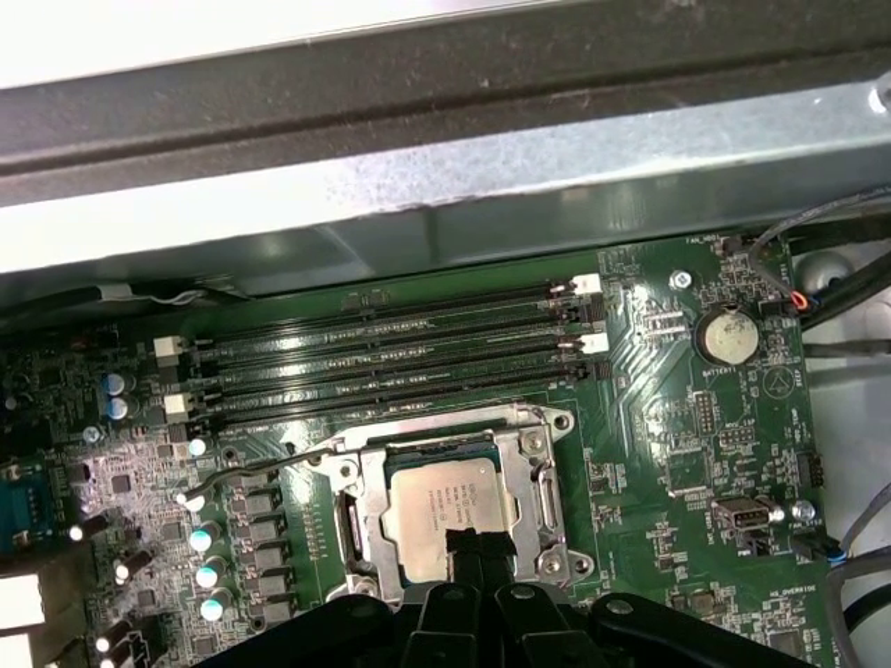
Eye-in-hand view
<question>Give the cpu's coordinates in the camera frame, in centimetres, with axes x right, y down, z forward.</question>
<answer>(-0.1, 6.1, 20.0)</answer>
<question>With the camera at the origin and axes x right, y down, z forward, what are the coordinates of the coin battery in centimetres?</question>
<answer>(10.3, -0.2, 20.2)</answer>
